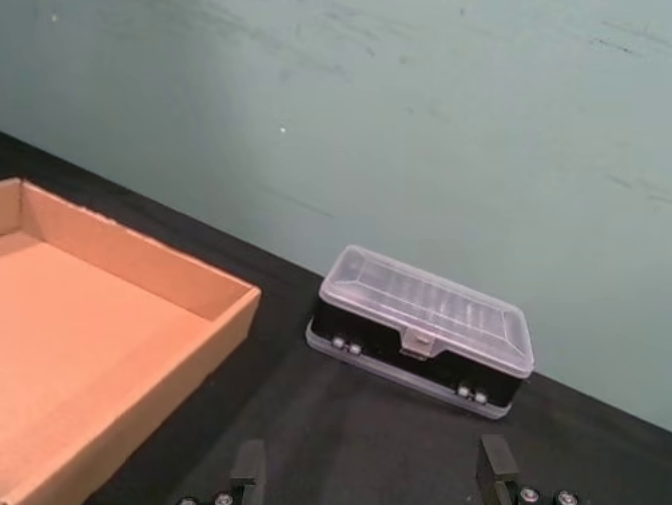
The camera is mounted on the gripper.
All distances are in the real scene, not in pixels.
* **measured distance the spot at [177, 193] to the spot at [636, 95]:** 63.1 centimeters
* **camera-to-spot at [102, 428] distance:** 21.1 centimeters
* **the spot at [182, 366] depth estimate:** 26.7 centimeters
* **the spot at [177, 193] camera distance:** 82.5 centimeters
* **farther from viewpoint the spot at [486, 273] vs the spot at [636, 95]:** the spot at [486, 273]
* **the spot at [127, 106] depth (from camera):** 80.5 centimeters
